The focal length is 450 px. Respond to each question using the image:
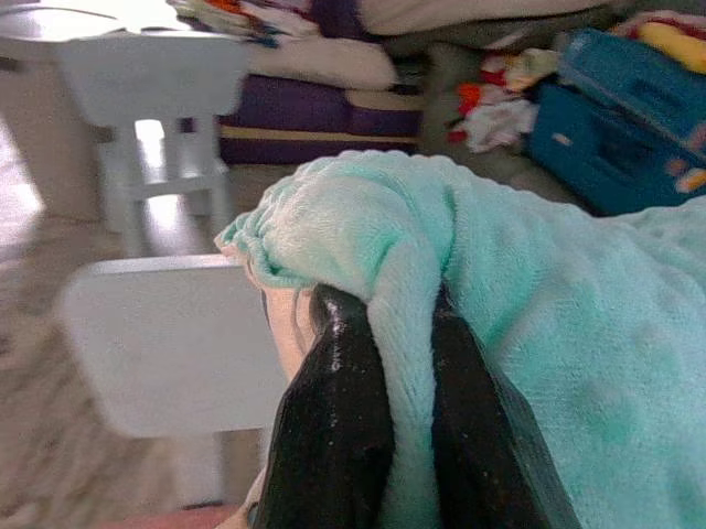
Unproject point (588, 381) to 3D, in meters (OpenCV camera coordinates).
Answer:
(0.049, 0.025, 0.094)

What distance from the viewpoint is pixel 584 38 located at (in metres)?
1.009

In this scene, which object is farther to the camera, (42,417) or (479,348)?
(42,417)

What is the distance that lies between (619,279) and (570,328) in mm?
28

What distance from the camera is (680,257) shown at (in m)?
0.139

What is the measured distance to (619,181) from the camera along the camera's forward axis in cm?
91.1

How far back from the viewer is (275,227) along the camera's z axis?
0.105 m

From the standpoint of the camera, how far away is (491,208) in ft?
0.384

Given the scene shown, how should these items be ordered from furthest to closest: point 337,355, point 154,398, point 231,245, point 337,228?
point 154,398
point 231,245
point 337,228
point 337,355

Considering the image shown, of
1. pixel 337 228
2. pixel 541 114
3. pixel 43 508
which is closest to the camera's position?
pixel 337 228

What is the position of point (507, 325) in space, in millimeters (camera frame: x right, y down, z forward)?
(34, 14, 100)

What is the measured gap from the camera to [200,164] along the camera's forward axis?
1217 mm

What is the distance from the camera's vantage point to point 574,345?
3.84 inches

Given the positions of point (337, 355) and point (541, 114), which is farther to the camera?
point (541, 114)

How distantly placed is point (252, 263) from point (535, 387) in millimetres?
71

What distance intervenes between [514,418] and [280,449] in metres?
0.032

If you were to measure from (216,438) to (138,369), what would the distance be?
123mm

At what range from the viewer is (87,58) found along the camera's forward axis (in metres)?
0.901

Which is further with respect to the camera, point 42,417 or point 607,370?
point 42,417

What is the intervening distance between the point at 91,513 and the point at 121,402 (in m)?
0.578

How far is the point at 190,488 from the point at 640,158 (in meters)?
0.951

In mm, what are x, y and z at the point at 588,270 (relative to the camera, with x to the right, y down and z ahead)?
(58, 2, 111)

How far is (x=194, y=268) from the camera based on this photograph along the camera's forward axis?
0.396m
